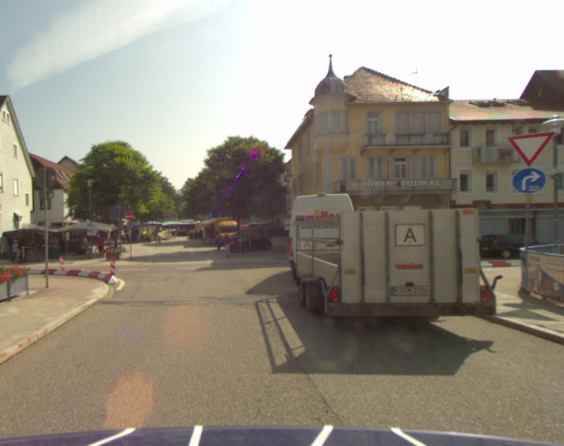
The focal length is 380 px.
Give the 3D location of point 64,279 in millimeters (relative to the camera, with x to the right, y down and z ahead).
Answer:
(-9190, 2387, 14581)

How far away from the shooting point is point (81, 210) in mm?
29585

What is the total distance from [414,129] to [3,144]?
3141 cm

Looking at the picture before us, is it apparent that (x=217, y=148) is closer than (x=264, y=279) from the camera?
No

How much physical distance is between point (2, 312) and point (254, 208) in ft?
86.2

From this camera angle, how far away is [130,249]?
3469 centimetres

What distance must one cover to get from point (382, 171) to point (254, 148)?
10157 mm

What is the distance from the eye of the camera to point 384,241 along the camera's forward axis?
18.5ft

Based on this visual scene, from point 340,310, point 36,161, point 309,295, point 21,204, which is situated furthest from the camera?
point 36,161

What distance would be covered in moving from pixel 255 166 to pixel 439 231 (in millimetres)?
26943

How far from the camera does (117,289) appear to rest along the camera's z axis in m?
11.1

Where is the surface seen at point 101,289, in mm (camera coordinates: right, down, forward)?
(-5416, 1968, 10513)

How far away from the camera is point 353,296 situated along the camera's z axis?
5518 millimetres

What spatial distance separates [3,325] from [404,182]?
83.9 ft

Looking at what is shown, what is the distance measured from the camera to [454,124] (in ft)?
98.5

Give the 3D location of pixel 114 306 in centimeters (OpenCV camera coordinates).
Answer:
(-391, 193, 822)

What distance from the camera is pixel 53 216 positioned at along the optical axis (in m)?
36.8

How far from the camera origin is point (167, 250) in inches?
1329

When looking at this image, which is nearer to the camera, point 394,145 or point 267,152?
point 394,145

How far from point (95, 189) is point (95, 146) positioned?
4694 millimetres

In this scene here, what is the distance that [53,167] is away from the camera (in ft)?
128

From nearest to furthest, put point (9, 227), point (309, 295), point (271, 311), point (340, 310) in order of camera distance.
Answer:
point (340, 310), point (309, 295), point (271, 311), point (9, 227)
